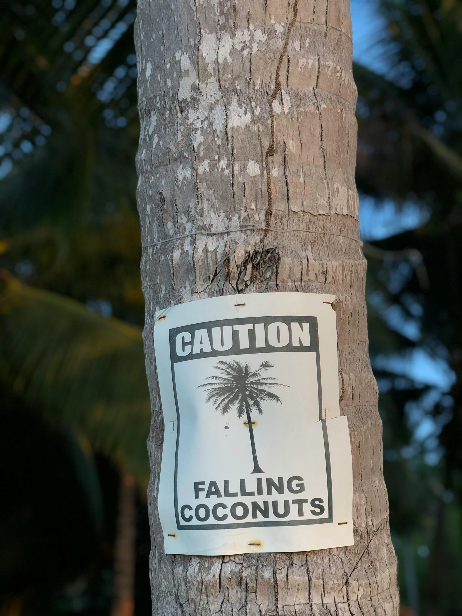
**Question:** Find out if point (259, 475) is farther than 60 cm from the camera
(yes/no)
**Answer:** yes

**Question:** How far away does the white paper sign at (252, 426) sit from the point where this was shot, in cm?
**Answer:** ~109.7 cm

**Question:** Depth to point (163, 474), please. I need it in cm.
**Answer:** ~113.6 cm

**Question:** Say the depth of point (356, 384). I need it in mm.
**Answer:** ~1151 mm

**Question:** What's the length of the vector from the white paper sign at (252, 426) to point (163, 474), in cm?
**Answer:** ~12.7 cm

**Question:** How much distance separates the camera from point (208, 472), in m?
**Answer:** ~1.099 m

